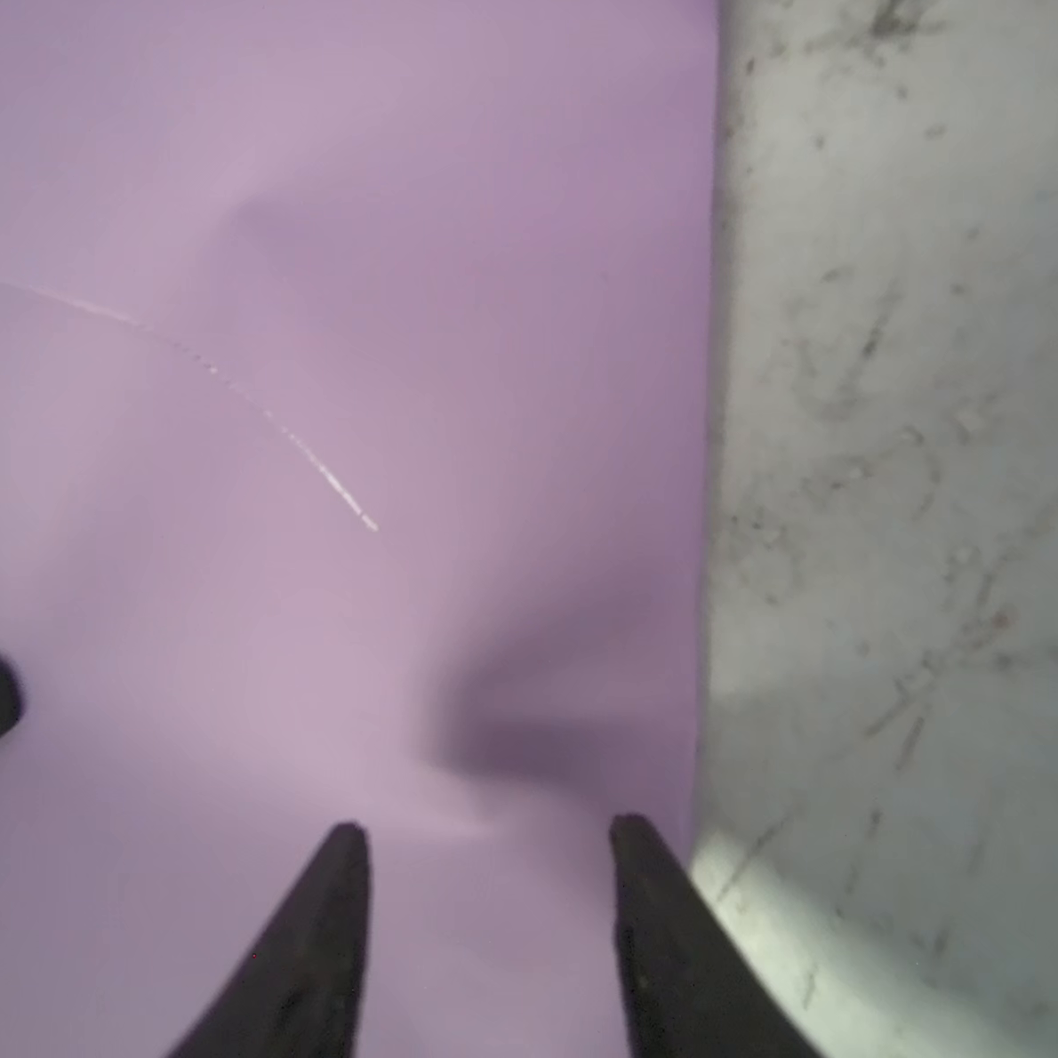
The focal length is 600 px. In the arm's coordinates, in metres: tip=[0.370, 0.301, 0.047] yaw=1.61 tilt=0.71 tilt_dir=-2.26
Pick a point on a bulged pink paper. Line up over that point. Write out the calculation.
Bulged pink paper: pixel (177, 326)
Where the gripper would land: (533, 800)
Gap right in the image: about -0.053 m
Gap up in the image: about 0.081 m
Image right, in the arm's axes = (cos(yaw), sin(yaw)) = (cos(1.61), sin(1.61)) = (-0.039, 0.999)
Image up, in the arm's axes = (-sin(yaw), cos(yaw)) = (-0.999, -0.039)
Move = gap right * image right + gap up * image up = -0.053 * (-0.039, 0.999) + 0.081 * (-0.999, -0.039) = (-0.079, -0.056) m
Target = tip + move = (0.370, 0.301) + (-0.079, -0.056) = (0.291, 0.245) m
Length of the move = sqrt((-0.079)^2 + (-0.056)^2) = 0.097 m
Already lined up (within 0.02 m)? 0.097 >= 0.02, so no
